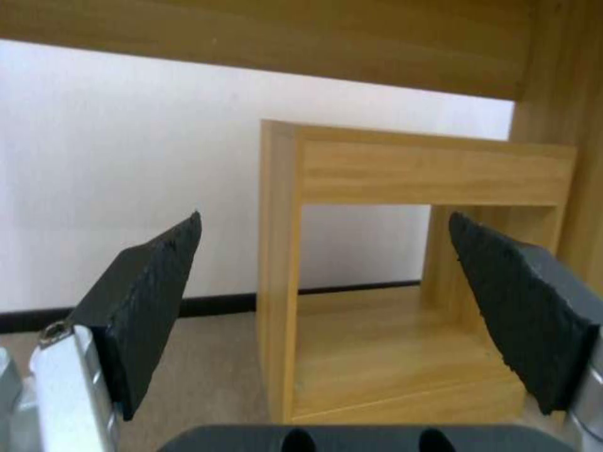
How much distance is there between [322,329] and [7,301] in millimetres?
856

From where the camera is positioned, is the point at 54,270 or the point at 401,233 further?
the point at 401,233

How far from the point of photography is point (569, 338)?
72 mm

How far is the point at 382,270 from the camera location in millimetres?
1098

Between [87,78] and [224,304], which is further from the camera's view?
[224,304]

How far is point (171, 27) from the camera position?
561mm

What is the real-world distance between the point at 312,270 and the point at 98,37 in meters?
0.731

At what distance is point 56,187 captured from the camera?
2.631ft

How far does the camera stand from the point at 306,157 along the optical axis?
0.459 metres

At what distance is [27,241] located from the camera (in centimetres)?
80.6

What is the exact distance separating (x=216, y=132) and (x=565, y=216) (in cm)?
87.9

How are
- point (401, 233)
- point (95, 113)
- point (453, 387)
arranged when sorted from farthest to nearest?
point (401, 233) > point (95, 113) > point (453, 387)

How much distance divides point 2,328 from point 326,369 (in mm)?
884

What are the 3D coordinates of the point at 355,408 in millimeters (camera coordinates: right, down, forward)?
(104, 265, 576)

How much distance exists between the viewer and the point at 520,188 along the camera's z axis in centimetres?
57.3

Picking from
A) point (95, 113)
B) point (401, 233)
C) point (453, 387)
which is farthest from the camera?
point (401, 233)

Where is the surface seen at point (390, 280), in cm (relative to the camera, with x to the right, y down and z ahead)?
(32.6, 15.7, 111.5)

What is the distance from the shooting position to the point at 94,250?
2.796ft

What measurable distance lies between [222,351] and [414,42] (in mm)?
754

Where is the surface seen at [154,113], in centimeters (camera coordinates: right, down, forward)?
(-40.2, -22.8, 82.8)

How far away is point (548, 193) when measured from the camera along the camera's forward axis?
0.591m

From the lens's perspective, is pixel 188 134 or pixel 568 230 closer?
pixel 568 230

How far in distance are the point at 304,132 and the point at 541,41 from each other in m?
0.663
